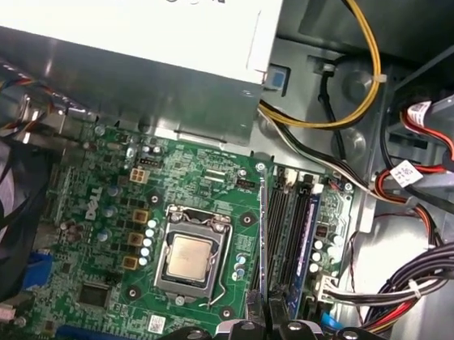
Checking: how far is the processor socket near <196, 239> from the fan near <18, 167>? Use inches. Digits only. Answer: 5
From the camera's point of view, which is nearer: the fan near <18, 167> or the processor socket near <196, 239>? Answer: fan
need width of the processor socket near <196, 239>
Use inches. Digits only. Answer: 2
